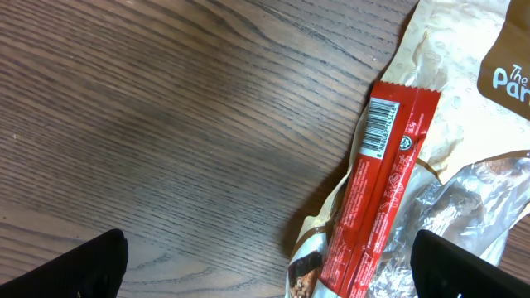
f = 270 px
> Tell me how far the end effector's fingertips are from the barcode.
4.0 in
